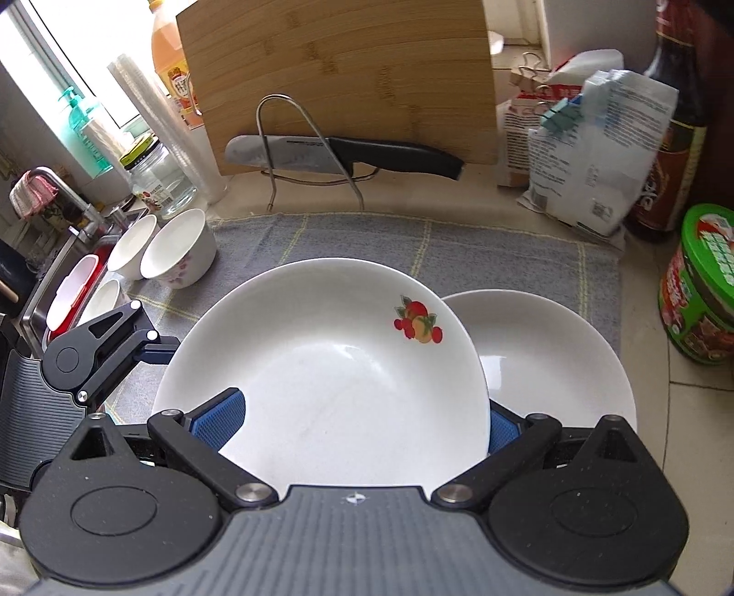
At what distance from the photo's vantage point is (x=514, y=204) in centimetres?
29.1

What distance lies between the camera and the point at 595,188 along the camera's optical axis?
0.20m

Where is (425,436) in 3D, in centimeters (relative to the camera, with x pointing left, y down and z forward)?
(-2.8, 4.9, 12.9)

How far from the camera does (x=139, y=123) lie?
63.6 cm

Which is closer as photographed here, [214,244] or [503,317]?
[503,317]

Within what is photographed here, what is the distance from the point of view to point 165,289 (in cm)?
40.5

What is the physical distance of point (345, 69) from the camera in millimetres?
254

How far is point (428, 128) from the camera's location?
10.31 inches

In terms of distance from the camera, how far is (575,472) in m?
0.06

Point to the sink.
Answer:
[55,271]

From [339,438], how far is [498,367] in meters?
0.12

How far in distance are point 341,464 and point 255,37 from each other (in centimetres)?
38.3

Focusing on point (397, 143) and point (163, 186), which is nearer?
point (397, 143)

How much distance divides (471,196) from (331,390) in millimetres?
251

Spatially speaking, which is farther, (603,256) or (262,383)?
(603,256)

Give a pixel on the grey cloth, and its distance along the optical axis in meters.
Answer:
[414, 243], 0.303 meters

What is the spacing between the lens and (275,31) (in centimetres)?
24.7

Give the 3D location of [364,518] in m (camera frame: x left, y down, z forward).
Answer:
(-0.002, 0.035, 0.051)

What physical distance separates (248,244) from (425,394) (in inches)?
12.45
